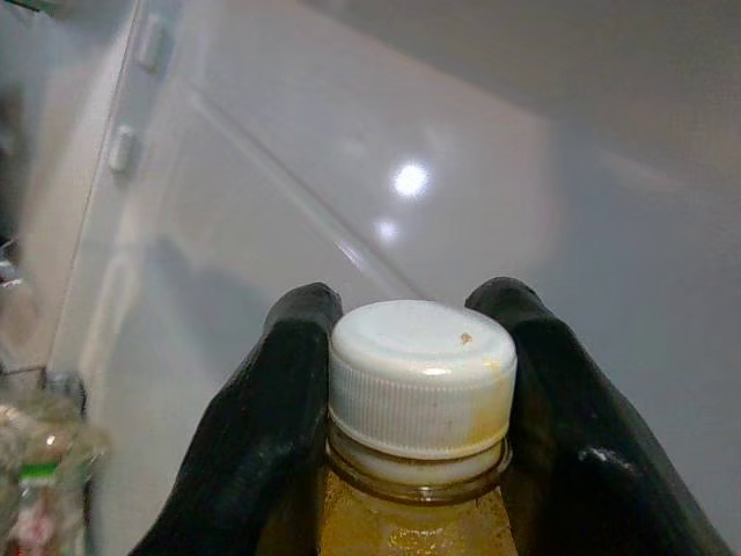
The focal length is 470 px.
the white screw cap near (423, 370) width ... 2.5 cm
